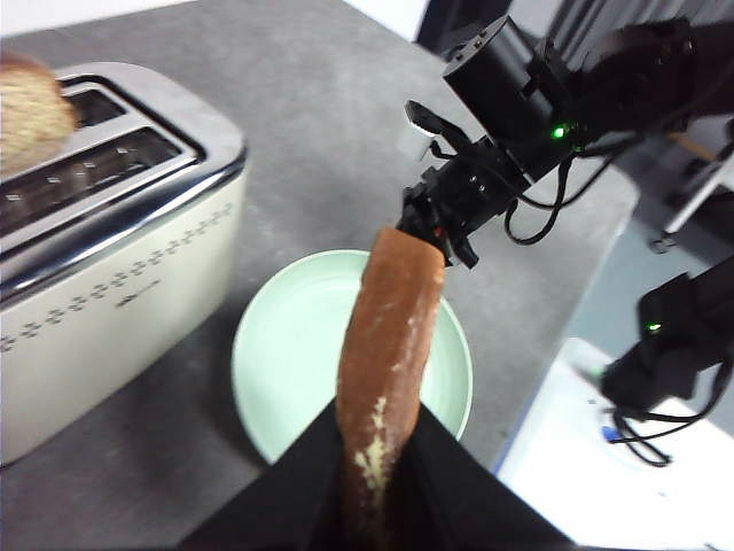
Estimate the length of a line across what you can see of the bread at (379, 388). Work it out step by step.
Actual size ~ 1.5 cm
Endpoints: (338, 380), (419, 396)
Size in the image = sqrt((419 - 338)**2 + (396 - 380)**2) = 83 px
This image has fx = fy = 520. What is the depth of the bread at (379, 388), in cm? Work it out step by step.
Depth = focal length * actual size / size in the image = 520 * 1.5 / 83 = 9.4 cm
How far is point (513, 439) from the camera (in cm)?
50.4
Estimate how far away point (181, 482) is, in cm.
39.1
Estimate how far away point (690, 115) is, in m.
0.356
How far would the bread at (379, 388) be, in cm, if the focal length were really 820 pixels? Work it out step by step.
Depth = focal length * actual size / size in the image = 820 * 1.5 / 83 = 14.8 cm
